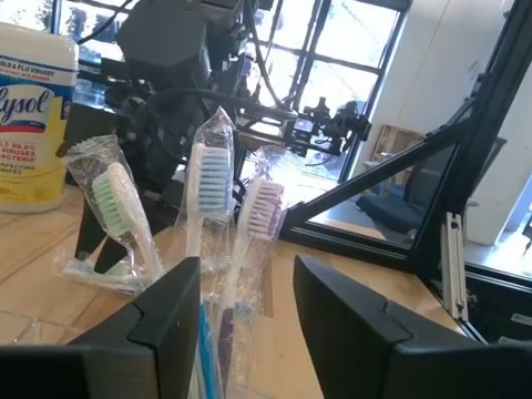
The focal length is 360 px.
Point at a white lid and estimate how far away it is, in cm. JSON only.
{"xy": [18, 42], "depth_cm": 37.9}
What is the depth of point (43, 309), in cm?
29.2
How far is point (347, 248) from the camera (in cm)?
55.1
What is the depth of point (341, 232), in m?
0.596
